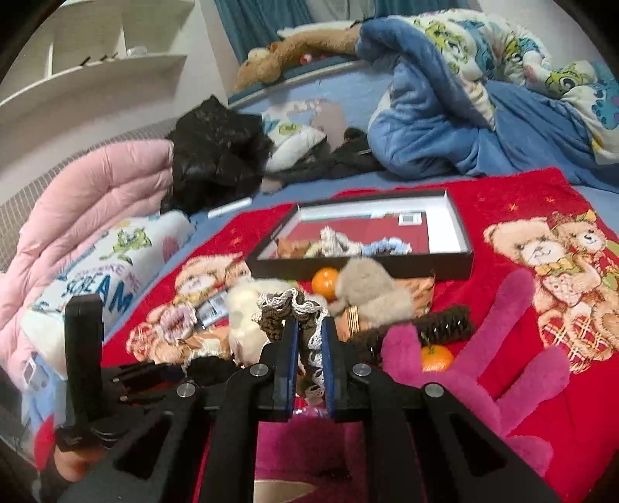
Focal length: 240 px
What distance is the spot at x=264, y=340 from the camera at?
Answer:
201 mm.
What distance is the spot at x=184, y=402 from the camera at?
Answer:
59 mm.
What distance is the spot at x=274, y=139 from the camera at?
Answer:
956 mm.
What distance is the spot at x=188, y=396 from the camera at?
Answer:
62 mm.
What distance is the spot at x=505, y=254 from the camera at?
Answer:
235 mm.
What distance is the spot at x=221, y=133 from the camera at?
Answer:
861 mm.
